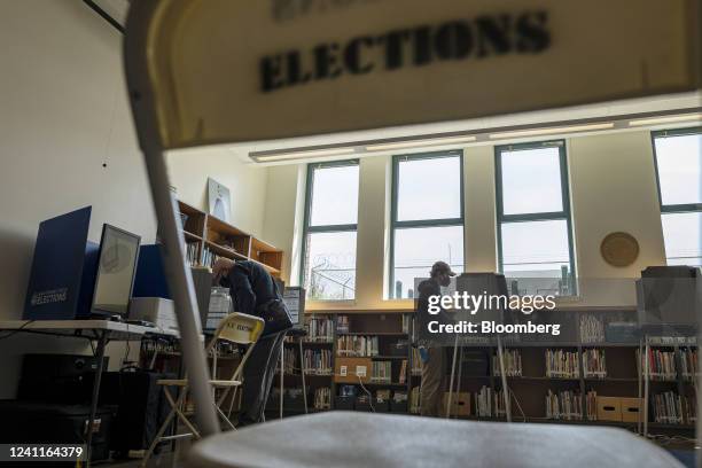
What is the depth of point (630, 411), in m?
5.70
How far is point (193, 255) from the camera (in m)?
6.03
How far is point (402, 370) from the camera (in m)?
6.73
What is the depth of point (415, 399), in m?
6.48
